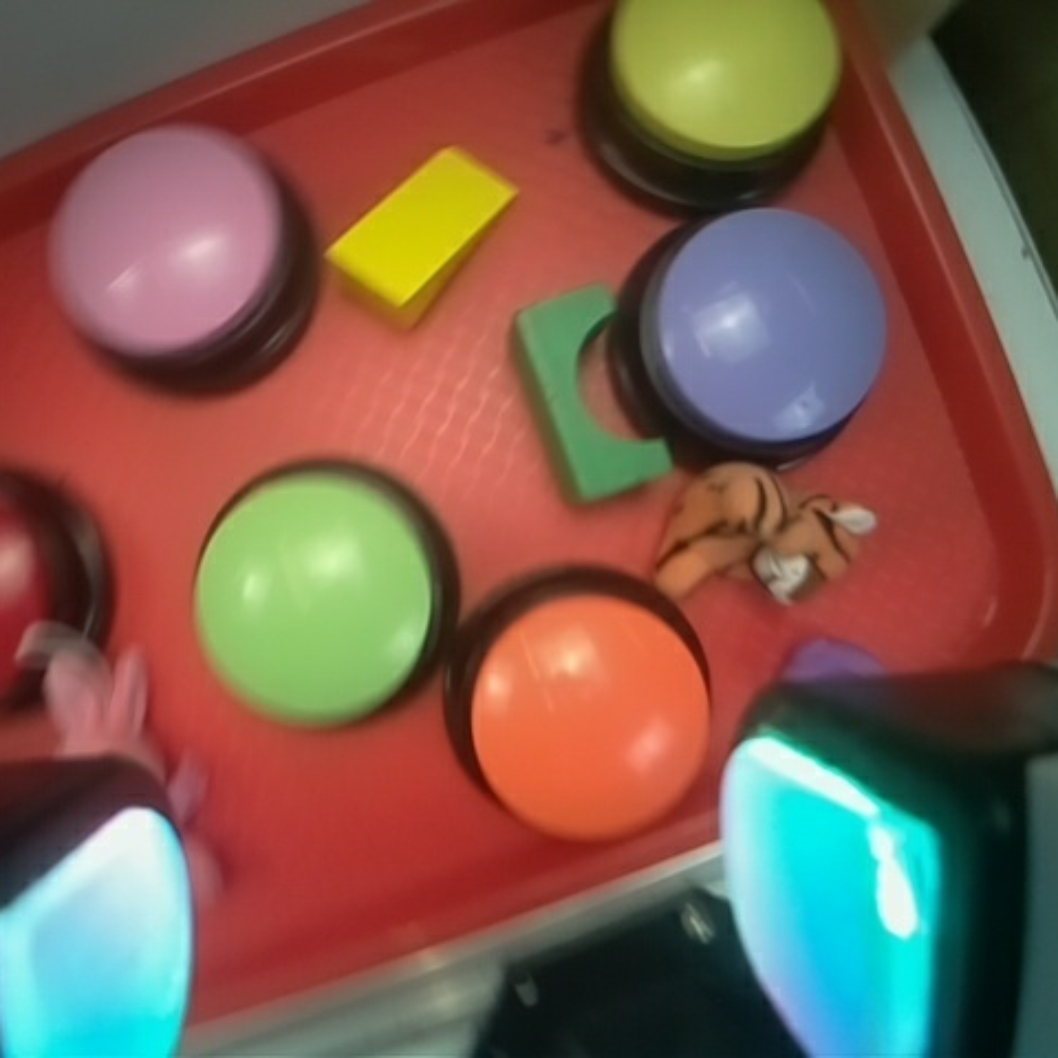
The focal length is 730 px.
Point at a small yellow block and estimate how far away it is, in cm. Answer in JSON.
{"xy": [402, 252], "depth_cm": 22.8}
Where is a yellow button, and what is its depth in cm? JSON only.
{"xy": [726, 78], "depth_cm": 21.1}
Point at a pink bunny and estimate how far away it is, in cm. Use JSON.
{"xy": [93, 704], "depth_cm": 23.9}
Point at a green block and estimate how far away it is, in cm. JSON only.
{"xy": [602, 463], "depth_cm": 21.9}
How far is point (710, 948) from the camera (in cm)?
22.7
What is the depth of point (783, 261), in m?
0.212
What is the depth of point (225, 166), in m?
0.220
